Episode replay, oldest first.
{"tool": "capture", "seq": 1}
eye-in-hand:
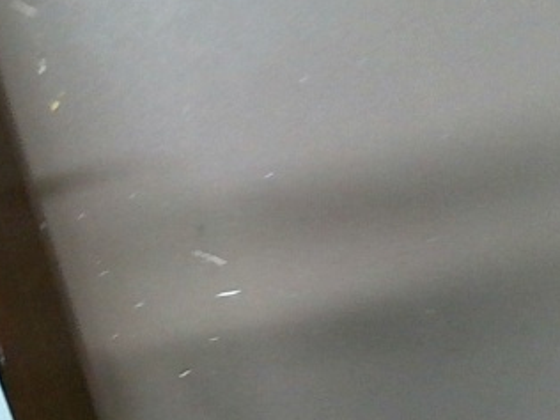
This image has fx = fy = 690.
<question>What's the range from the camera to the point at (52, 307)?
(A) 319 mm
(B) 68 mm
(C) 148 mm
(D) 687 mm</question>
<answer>(A)</answer>
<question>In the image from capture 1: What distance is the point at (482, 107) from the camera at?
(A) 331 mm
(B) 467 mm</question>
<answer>(A)</answer>
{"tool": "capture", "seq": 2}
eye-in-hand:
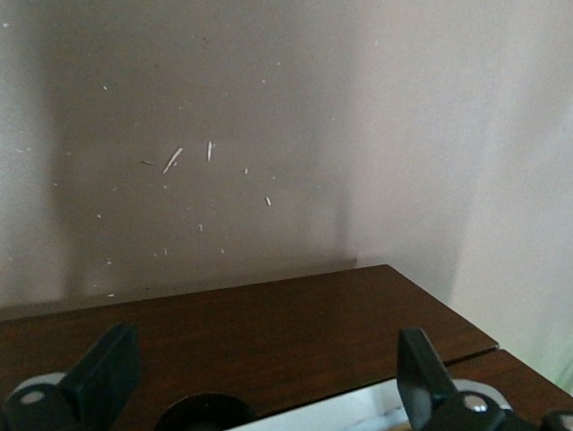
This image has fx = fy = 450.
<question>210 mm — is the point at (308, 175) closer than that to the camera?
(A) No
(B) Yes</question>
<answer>(A)</answer>
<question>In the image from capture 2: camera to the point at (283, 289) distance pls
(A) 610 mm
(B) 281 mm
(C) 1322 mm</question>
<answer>(B)</answer>
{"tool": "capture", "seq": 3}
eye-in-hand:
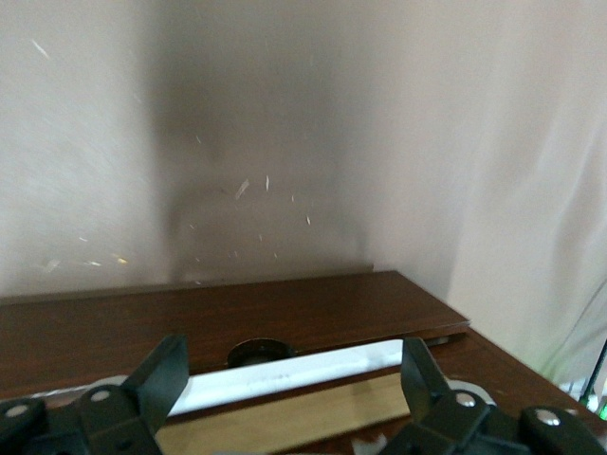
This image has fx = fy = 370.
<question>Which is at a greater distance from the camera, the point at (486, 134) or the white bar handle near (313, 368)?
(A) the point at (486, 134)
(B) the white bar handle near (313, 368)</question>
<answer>(A)</answer>
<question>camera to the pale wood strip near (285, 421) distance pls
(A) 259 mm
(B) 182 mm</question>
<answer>(B)</answer>
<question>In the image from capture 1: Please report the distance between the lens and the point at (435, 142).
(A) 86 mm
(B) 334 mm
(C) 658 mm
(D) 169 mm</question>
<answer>(B)</answer>
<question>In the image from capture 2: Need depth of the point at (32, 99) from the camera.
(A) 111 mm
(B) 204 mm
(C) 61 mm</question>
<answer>(B)</answer>
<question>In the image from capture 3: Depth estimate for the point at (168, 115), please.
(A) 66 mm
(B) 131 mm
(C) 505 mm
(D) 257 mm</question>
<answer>(D)</answer>
